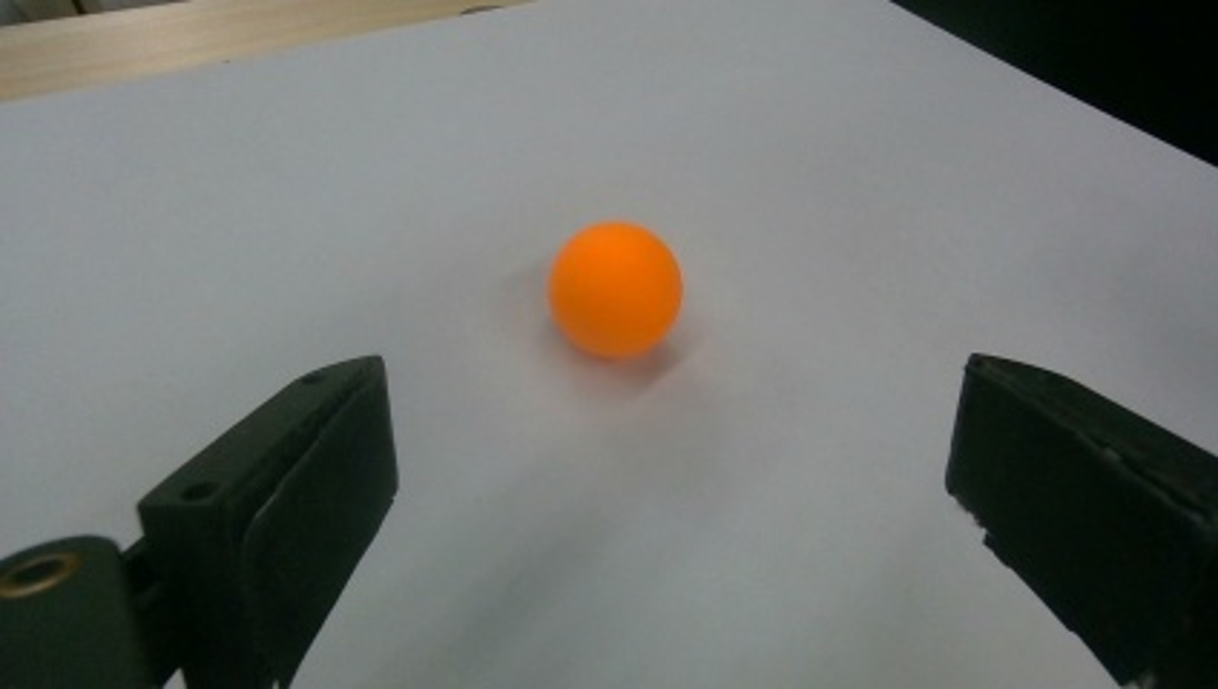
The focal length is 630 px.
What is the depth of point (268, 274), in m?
0.195
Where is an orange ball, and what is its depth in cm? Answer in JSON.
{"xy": [616, 274], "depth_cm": 17.1}
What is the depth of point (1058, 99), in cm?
37.0
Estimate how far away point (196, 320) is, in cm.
18.0
